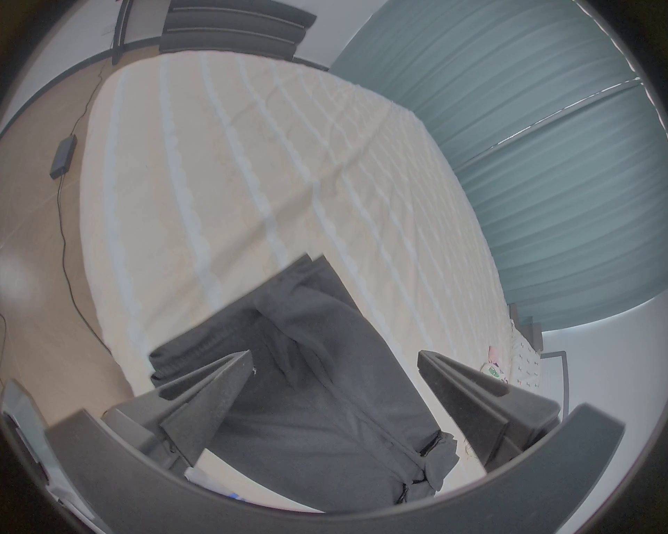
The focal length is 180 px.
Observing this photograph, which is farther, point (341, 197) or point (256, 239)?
point (341, 197)

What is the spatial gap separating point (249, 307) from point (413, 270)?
0.278 m

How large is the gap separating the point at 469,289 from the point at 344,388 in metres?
0.535

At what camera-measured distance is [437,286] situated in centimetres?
35.8

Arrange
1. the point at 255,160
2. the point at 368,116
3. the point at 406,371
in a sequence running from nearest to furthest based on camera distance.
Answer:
the point at 255,160 < the point at 406,371 < the point at 368,116

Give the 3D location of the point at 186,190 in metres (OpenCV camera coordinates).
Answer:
(-0.148, -0.077, 0.144)

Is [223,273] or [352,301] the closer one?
[223,273]

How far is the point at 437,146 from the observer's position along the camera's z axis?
0.895m

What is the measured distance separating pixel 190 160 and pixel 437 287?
0.467 metres

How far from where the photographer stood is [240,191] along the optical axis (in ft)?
0.583

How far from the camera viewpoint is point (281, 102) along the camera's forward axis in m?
0.248

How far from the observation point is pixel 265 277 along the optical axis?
17.2 centimetres

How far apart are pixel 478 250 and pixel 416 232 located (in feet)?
2.027

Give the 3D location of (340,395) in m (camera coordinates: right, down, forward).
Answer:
(0.009, 0.138, 0.169)

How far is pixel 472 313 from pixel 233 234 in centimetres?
63.9

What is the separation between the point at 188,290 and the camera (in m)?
0.129

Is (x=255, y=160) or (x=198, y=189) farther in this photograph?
(x=255, y=160)

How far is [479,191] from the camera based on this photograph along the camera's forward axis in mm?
1076

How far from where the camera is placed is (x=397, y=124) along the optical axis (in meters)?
0.570

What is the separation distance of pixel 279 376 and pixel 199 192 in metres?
0.198

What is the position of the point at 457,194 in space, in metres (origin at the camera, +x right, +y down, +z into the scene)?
(0.631, -0.365, 0.764)

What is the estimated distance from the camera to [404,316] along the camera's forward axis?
27.2 cm

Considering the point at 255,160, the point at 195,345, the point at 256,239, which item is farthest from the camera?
the point at 255,160
